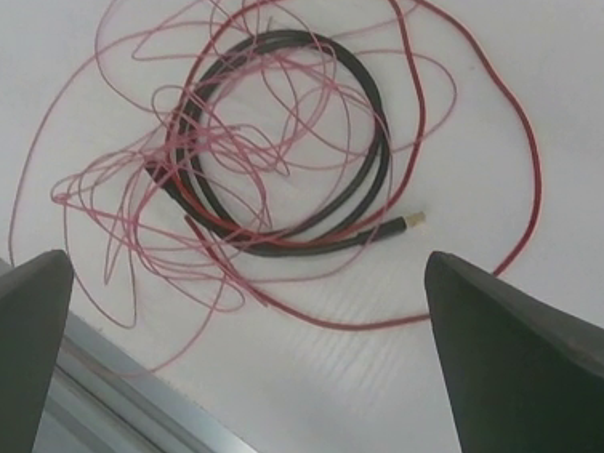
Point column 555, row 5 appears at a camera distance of 384 mm.
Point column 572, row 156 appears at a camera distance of 362 mm.
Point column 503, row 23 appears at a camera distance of 387 mm.
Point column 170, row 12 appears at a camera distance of 432 mm.
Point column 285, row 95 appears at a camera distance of 401 mm.
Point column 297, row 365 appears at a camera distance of 360 mm.
